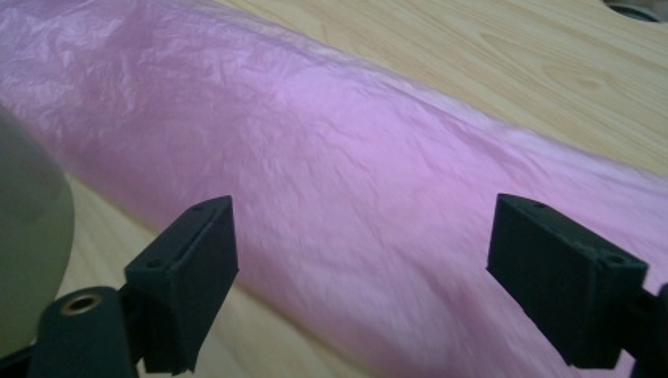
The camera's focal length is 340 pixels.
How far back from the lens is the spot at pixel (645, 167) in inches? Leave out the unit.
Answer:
5.6
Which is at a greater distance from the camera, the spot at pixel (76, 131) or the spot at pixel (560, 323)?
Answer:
spot at pixel (76, 131)
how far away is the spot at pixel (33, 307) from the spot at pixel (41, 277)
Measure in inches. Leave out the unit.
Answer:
0.7
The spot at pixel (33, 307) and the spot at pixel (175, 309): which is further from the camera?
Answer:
spot at pixel (33, 307)
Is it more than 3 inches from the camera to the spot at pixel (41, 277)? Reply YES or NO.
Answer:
YES
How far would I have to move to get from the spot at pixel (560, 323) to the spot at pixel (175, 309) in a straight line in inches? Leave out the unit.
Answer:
2.9
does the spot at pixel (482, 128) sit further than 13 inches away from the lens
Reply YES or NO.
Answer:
NO
